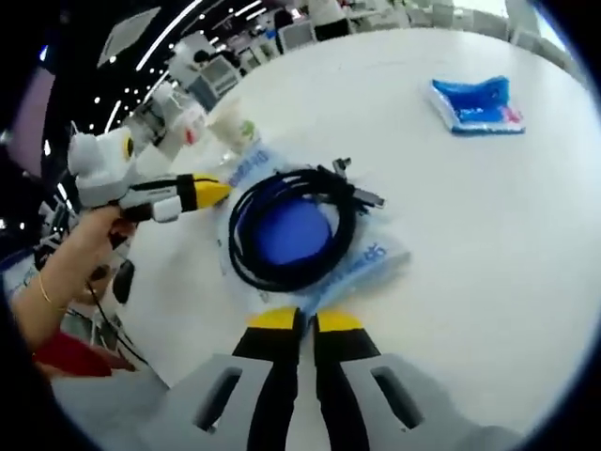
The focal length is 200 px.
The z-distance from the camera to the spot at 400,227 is 13.6cm.
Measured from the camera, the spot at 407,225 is 13.5cm away.
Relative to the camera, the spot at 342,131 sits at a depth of 21.8cm.
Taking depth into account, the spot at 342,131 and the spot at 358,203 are 12.1cm apart.
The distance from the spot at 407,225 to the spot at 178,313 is 25.2cm.
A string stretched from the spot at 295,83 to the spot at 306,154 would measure 29.4cm.
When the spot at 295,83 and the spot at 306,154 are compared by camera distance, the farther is the spot at 295,83.
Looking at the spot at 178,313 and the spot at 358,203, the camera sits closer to the spot at 358,203.
